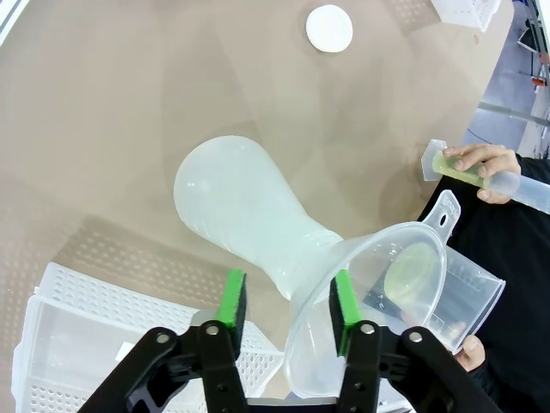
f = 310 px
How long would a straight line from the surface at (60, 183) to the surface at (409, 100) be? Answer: 431 millimetres
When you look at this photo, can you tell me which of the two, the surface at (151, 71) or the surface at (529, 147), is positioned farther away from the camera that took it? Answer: The surface at (529, 147) is deeper.
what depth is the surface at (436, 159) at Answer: I'd say 414 millimetres.
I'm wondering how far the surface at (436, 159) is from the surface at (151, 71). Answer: Roughly 390 millimetres.
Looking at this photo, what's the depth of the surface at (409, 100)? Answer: That's 390 millimetres.
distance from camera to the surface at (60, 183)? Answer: It's 227 millimetres away.
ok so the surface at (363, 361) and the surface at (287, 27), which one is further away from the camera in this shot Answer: The more distant is the surface at (287, 27).
